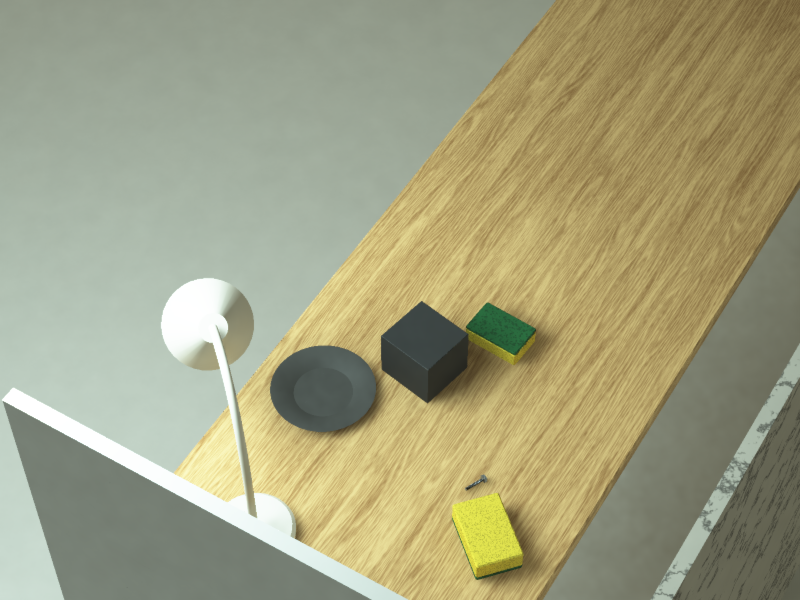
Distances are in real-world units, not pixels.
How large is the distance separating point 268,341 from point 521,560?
1.43 metres

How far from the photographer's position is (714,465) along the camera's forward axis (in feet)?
11.68

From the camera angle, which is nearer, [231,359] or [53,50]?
[231,359]

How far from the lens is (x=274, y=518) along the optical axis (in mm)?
2464

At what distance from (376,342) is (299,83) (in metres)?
1.68

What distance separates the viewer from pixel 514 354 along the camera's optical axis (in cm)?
262.6

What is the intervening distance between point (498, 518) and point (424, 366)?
25.1 cm

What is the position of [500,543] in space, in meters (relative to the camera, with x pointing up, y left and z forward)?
(-0.332, -0.137, 2.418)

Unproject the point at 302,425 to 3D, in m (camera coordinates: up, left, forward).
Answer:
(-0.182, 0.141, 2.566)

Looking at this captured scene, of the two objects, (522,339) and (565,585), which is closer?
(522,339)

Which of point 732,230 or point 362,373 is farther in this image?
point 732,230

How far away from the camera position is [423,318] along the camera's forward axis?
8.524 ft

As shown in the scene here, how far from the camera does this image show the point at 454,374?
2623 mm

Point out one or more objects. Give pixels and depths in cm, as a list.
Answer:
- plate [323, 388]: 261.9 cm

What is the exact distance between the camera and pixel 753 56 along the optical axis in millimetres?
3057

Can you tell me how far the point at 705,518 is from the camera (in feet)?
6.52

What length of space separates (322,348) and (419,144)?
1.53 metres

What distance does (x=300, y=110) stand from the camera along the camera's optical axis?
13.708 feet
